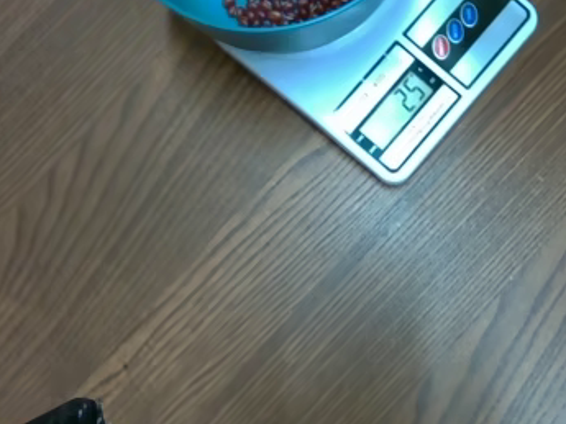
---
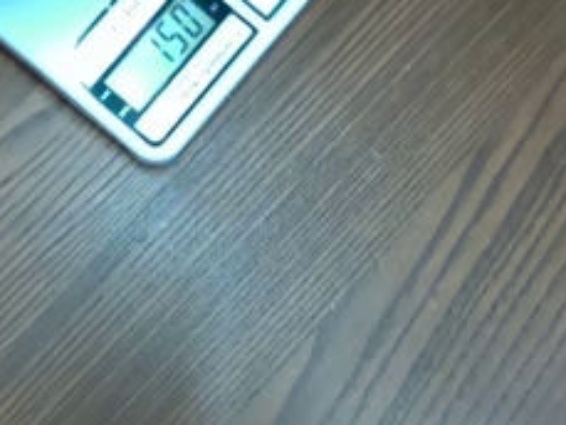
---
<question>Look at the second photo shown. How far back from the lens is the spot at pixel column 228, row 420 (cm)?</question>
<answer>33.7 cm</answer>
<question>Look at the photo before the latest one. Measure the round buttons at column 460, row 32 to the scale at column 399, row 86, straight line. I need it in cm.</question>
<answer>5.4 cm</answer>
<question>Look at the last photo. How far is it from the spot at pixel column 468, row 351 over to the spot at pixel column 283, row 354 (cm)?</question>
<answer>7.8 cm</answer>
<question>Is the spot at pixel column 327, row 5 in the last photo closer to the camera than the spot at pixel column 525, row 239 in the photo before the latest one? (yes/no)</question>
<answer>no</answer>
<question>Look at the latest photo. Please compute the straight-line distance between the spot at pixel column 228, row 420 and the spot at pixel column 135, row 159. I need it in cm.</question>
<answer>12.0 cm</answer>
